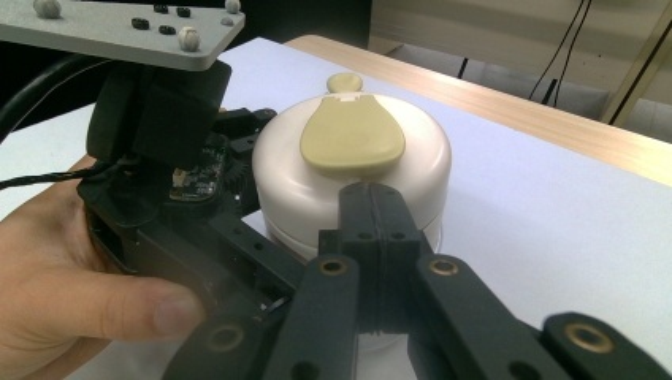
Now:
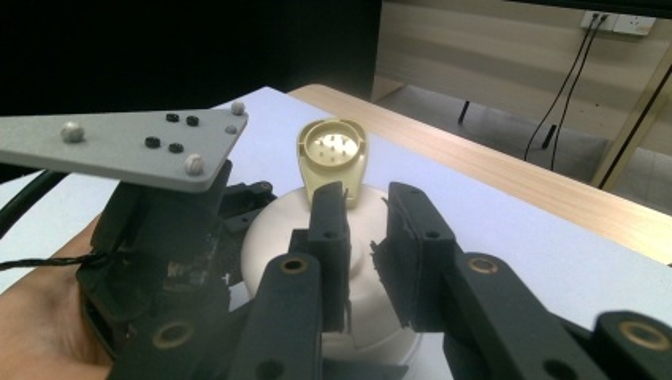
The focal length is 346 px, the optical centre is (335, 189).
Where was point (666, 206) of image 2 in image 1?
hidden
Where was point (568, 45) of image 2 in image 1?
out of view
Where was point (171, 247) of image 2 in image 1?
[175, 143]
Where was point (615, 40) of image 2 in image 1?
out of view
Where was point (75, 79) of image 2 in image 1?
hidden
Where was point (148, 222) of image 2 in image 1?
[148, 113]
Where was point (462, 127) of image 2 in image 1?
hidden
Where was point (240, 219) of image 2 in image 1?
[245, 141]
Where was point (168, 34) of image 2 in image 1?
out of view
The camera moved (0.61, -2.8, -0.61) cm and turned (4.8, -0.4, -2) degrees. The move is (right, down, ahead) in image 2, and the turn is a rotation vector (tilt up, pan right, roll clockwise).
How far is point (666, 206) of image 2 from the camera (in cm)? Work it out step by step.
In image 1: hidden, so can't triangulate
Estimated depth ≈ 131.0 cm
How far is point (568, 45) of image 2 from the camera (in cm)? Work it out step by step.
In image 1: out of view, so can't triangulate
Estimated depth ≈ 112.5 cm
